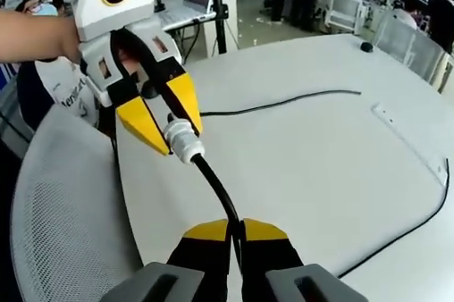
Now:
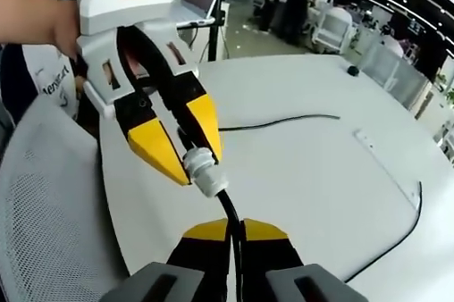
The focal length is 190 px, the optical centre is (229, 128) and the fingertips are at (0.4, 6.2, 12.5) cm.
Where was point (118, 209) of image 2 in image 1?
[135, 207]
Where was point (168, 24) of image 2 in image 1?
[153, 22]
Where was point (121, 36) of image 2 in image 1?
[113, 38]
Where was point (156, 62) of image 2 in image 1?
[143, 53]
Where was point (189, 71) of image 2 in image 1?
[170, 56]
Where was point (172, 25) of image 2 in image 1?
[157, 22]
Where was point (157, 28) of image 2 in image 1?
[144, 26]
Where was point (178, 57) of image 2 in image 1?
[162, 47]
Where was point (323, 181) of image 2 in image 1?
[341, 159]
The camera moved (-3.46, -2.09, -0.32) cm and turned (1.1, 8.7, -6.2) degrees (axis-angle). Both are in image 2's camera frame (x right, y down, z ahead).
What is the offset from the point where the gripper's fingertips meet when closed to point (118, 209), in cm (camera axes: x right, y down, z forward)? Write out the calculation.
Match in image 1: (135, 207)
Lens distortion: too large to triangulate
Depth by eye ≈ 23.6 cm
Right of the camera ≈ -17.2 cm
Down from the camera ≈ 12.5 cm
From the fingertips = (right, down, depth) - fingertips = (-17.2, 12.5, 23.6) - (0.4, 6.2, 12.5) = (-17.6, 6.3, 11.1) cm
Would the fingertips close on that exact spot? no
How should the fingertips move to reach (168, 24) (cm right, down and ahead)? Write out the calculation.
Match in image 1: (153, 22)
Lens distortion: too large to triangulate
Depth by eye ≈ 14.0 cm
Right of the camera ≈ -5.3 cm
Down from the camera ≈ -9.0 cm
From the fingertips = (right, down, depth) - fingertips = (-5.3, -9.0, 14.0) - (0.4, 6.2, 12.5) = (-5.7, -15.2, 1.5) cm
Would the fingertips close on that exact spot? no
